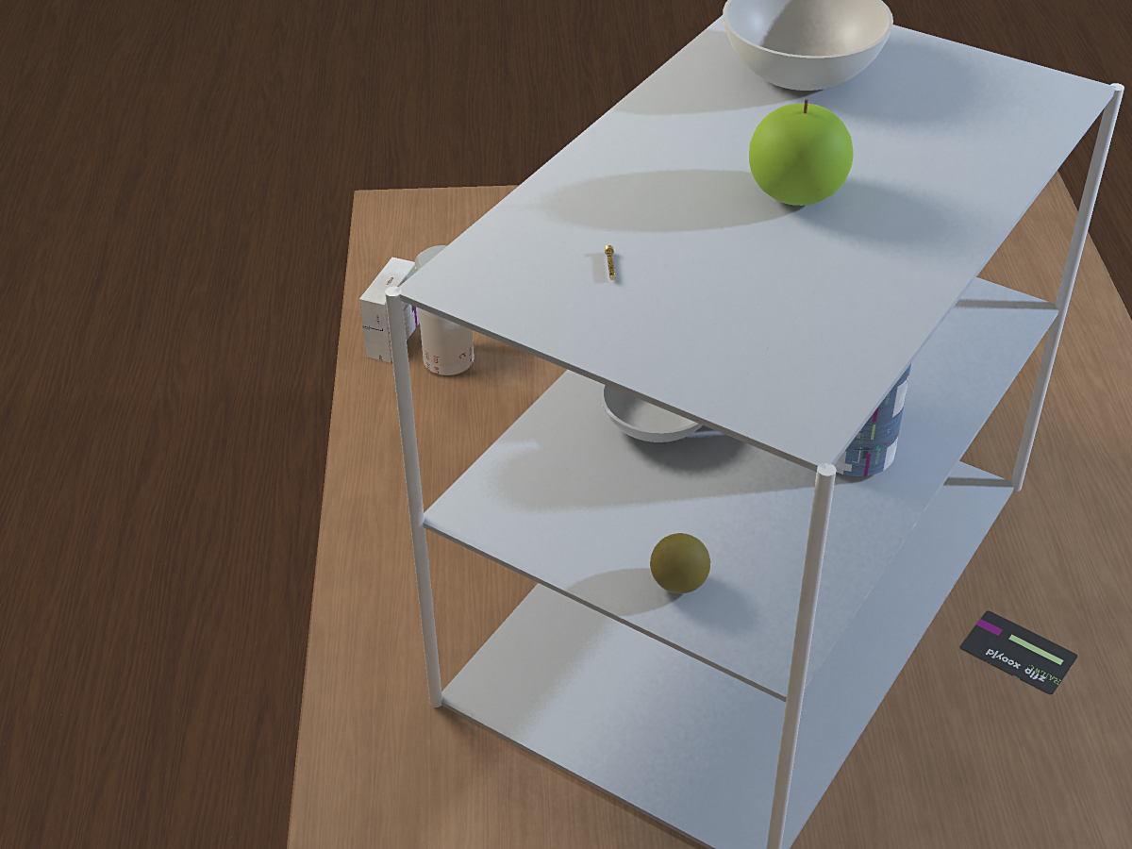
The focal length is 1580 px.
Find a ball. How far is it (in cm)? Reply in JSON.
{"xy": [680, 563], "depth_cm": 109.6}
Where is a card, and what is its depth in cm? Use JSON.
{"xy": [1019, 652], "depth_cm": 136.2}
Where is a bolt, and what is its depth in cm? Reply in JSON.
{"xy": [610, 262], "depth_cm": 105.1}
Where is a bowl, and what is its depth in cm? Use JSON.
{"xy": [807, 38], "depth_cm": 126.5}
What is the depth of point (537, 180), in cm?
113.3
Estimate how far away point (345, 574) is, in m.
1.44
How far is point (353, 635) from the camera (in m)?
1.38
